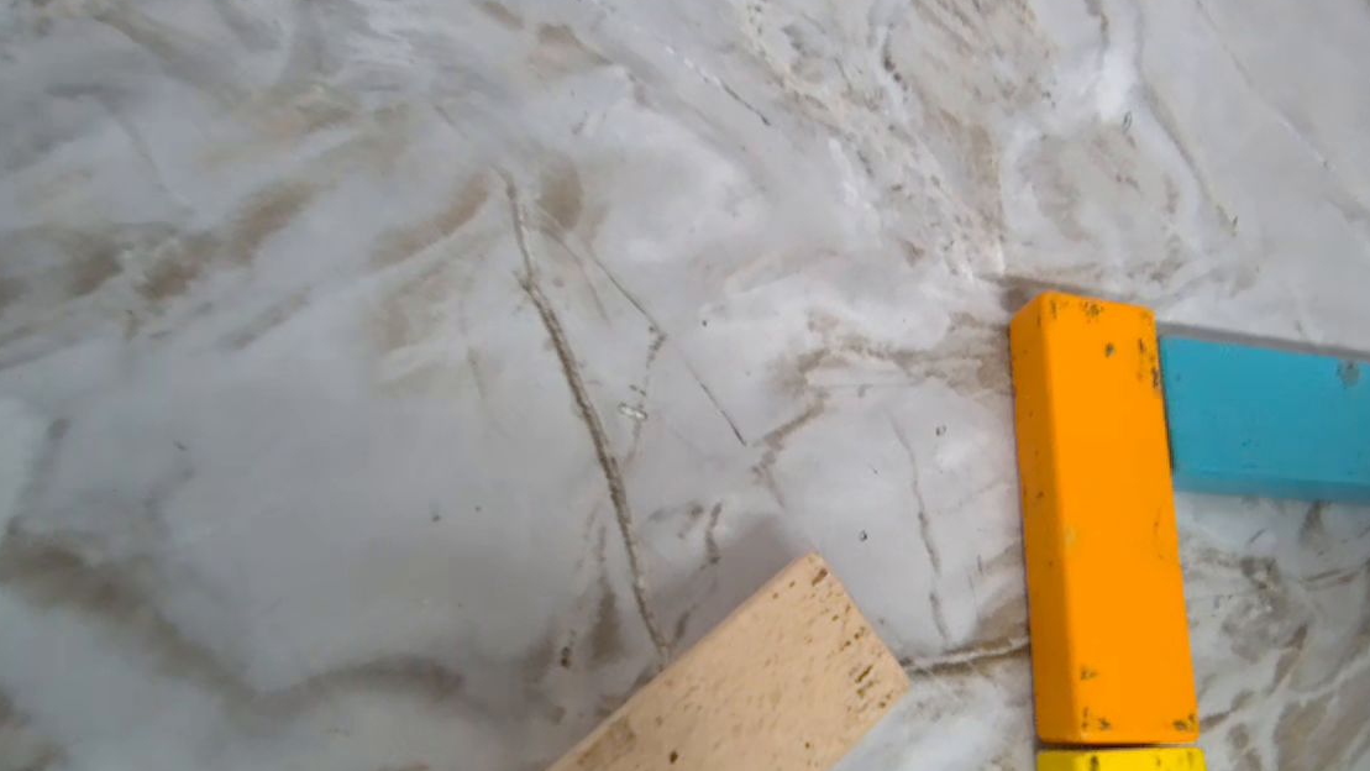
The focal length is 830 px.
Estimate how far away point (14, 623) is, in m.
0.125
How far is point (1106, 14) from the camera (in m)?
0.222
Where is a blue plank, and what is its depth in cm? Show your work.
Location: (1286, 424)
Endpoints: (1313, 499), (1323, 356)
Apparent span = sqrt((1323 - 1313)^2 + (499 - 356)^2) = 143 px
Actual span: about 3.2 cm
Distance from the camera = focal length * actual span / apparent span = 830 * 3.2 / 143 = 18.6 cm
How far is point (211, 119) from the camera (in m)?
0.150
